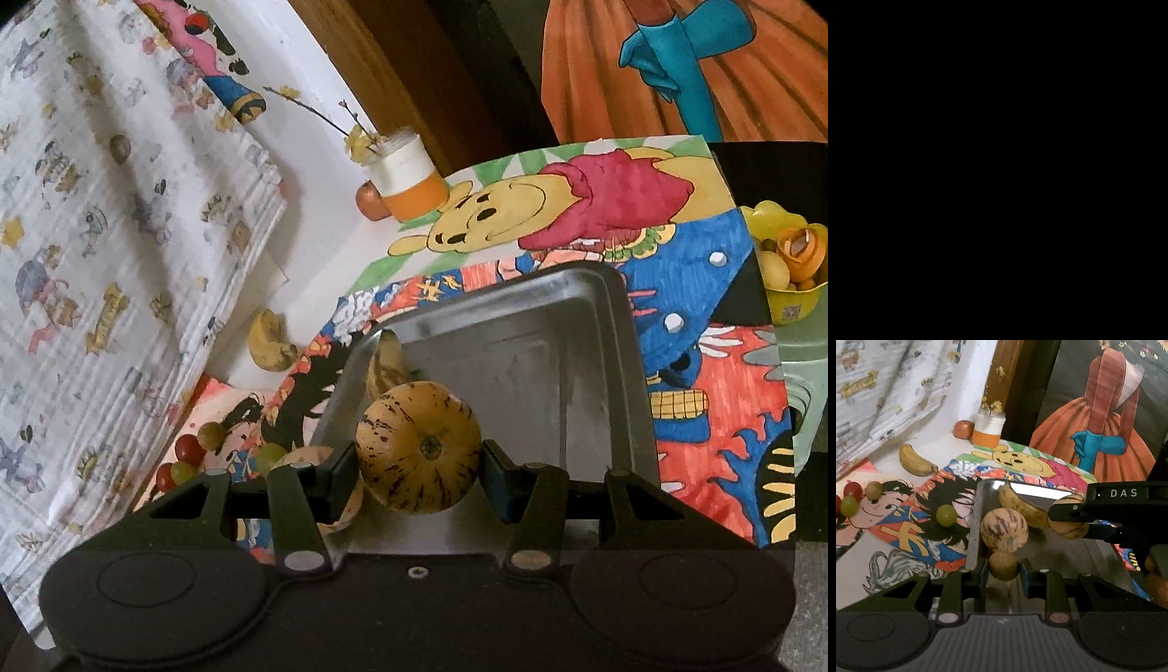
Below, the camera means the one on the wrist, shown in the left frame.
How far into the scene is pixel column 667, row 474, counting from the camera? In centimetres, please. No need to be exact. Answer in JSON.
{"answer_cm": 13}
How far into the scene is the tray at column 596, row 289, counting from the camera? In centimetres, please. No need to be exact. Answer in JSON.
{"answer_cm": 21}
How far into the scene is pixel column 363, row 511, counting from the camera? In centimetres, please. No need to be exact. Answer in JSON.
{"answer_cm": 20}
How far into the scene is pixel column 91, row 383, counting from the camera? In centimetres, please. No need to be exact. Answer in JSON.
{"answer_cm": 27}
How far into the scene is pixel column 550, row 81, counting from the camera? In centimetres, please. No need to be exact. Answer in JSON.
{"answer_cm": 50}
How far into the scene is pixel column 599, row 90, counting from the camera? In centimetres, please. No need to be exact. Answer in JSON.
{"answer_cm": 47}
